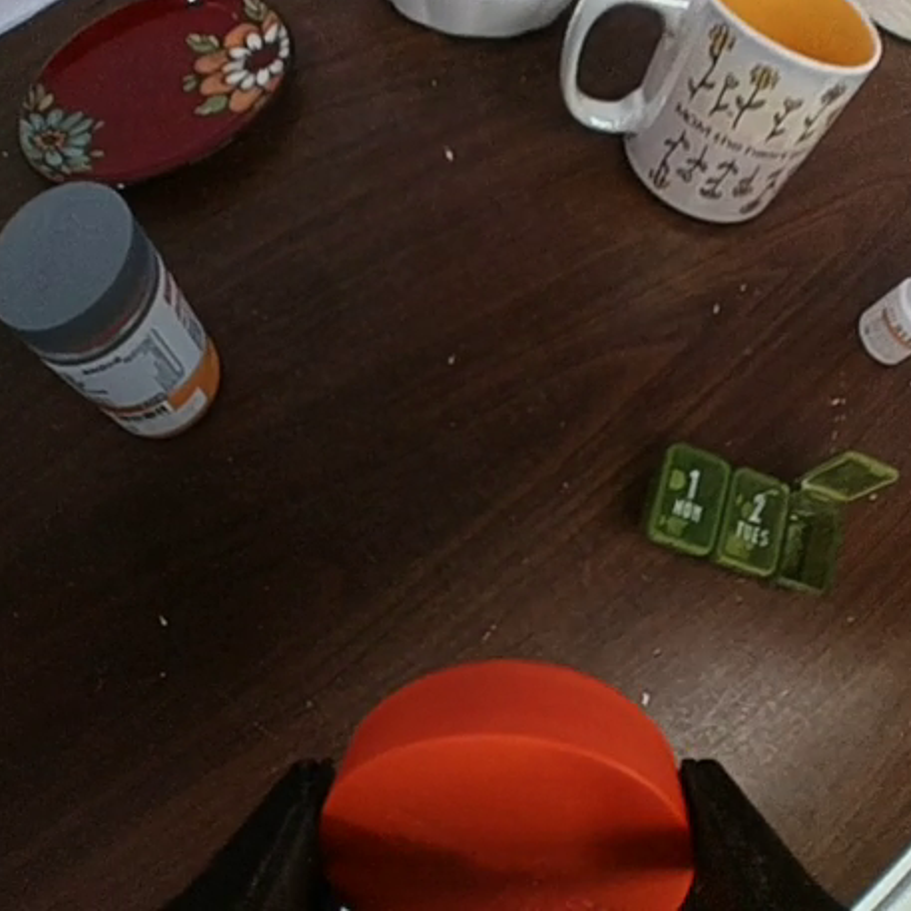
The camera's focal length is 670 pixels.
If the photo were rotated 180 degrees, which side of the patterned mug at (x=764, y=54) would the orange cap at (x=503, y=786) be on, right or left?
Right.
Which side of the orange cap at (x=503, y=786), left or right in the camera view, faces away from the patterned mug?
Left.
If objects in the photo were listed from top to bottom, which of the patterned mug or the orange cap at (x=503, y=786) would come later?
The orange cap.
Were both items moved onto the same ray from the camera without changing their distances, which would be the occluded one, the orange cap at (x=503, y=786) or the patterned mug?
The patterned mug.
